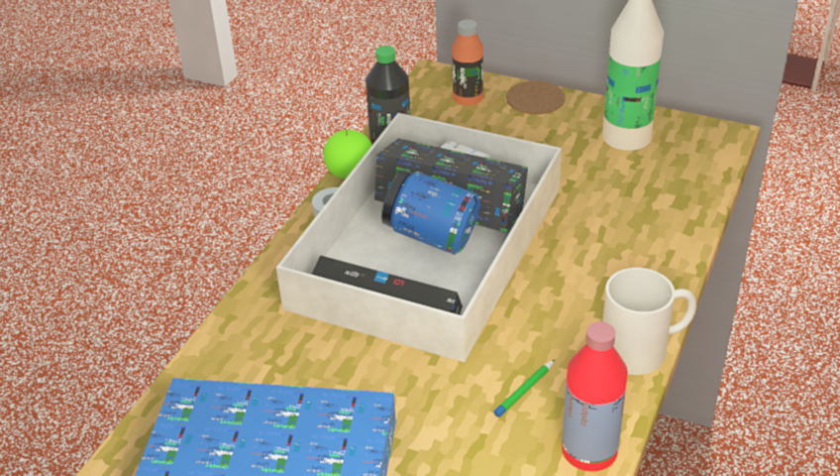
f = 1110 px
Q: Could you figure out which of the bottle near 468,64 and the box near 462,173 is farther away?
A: the bottle
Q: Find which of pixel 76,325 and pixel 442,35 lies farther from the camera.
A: pixel 76,325
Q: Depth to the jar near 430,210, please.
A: 1.46 metres
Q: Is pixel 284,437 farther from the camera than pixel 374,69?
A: no
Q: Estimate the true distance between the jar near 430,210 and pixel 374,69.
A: 0.32 metres
